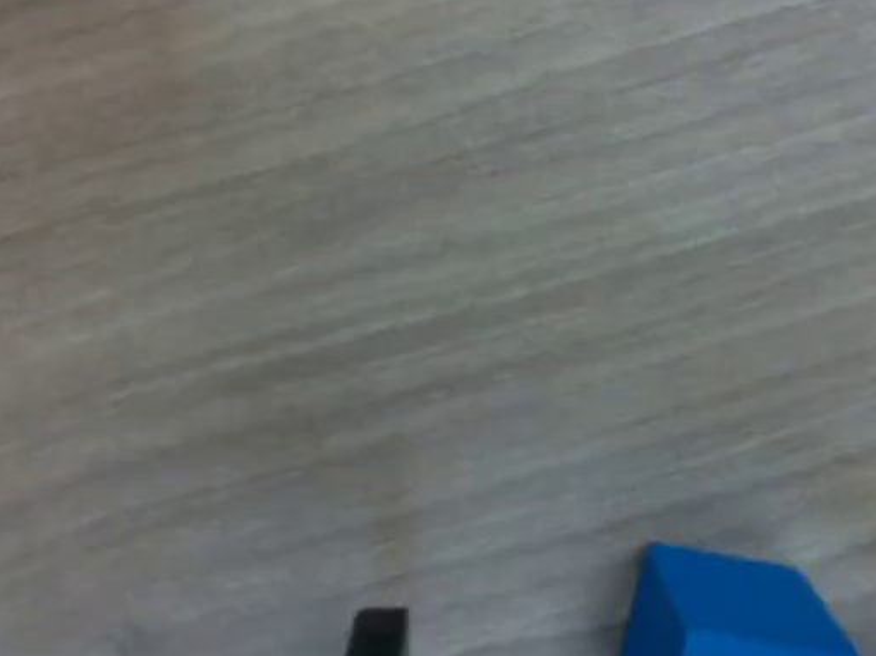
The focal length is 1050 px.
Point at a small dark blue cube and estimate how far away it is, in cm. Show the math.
Position in the image: (715, 619)
Edge pixels: (631, 613), (830, 613)
Span in the image = 830 - 631 = 199 px
Actual span ~ 2.9 cm
Depth = focal length * actual span / span in the image = 1050 * 2.9 / 199 = 15.3 cm
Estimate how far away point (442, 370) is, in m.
0.157
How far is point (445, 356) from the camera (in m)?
0.157
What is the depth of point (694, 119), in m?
0.151
